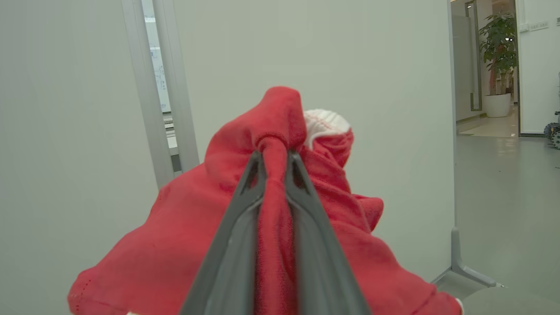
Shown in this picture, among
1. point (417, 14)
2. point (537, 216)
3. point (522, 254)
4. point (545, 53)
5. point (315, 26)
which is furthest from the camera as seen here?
point (545, 53)

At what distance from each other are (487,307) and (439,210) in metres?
0.465

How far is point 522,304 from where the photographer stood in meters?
0.531

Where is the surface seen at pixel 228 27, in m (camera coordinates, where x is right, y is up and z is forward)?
(-0.102, 0.262, 0.495)

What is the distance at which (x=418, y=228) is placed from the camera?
903 mm

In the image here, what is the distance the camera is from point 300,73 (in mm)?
596

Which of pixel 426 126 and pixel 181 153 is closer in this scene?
pixel 181 153

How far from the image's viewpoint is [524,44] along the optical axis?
312.1 cm

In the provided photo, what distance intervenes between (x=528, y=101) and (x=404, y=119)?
3.665 m

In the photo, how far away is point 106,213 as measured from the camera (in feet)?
1.376

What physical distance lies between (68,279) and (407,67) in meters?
0.976

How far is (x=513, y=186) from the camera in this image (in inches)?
83.60

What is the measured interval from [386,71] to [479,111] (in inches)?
169.70

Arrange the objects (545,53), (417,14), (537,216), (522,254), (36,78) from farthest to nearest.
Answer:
1. (545,53)
2. (537,216)
3. (522,254)
4. (417,14)
5. (36,78)

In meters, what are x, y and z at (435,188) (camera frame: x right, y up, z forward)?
(0.551, -0.110, 0.938)

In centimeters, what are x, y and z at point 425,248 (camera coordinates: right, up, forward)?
(51.4, -32.0, 93.9)

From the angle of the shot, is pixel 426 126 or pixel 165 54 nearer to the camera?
pixel 165 54

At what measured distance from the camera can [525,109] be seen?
324.8cm

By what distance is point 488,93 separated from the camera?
12.635 feet

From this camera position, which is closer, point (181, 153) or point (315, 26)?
point (181, 153)

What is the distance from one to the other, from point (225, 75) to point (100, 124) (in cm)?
24.3

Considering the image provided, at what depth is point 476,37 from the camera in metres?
3.853

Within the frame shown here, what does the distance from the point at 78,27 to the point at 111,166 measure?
0.232 metres
